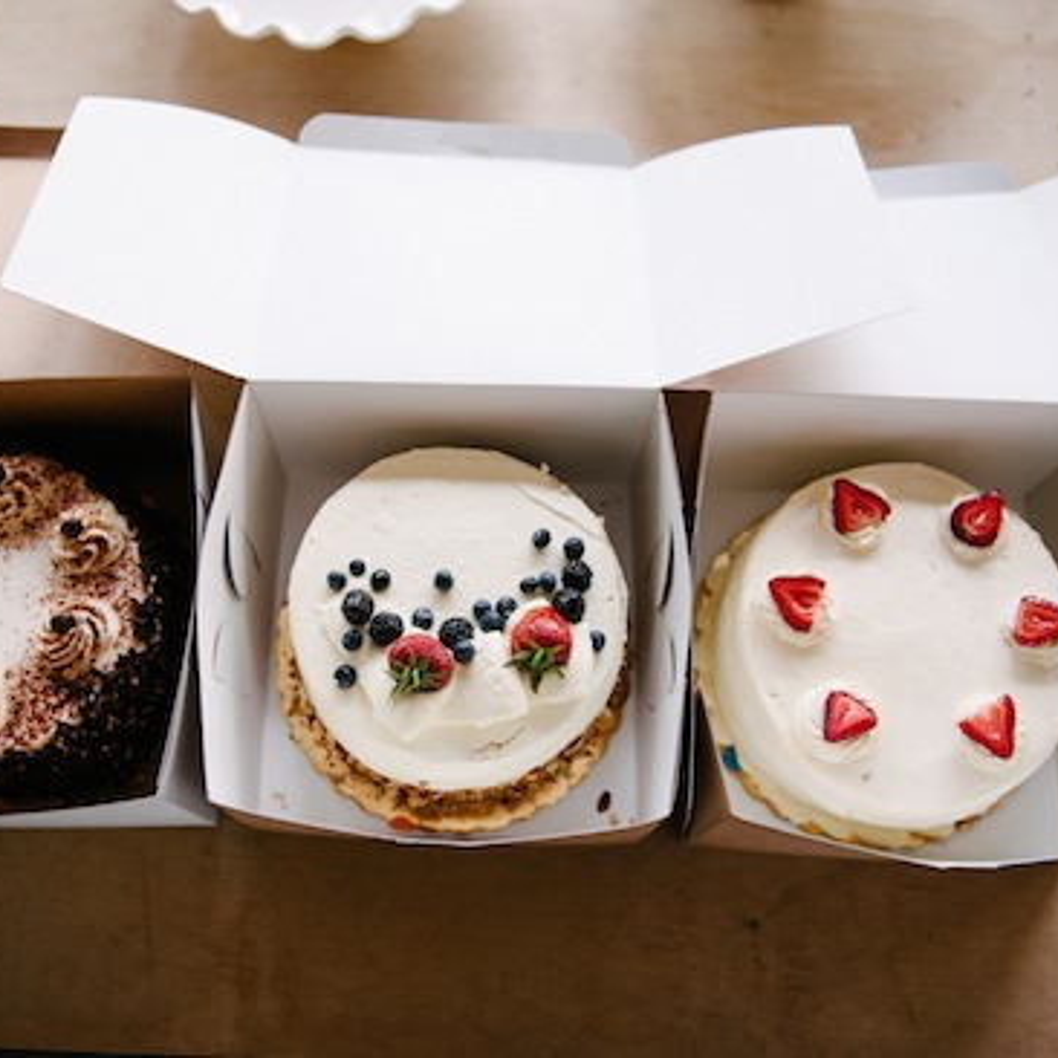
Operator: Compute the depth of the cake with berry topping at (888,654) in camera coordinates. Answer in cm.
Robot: 77.1 centimeters
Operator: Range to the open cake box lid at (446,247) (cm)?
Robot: 77.4 centimeters
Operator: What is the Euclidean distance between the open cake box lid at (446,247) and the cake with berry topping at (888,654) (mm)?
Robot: 281 millimeters
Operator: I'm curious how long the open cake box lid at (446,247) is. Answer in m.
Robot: 0.400 meters
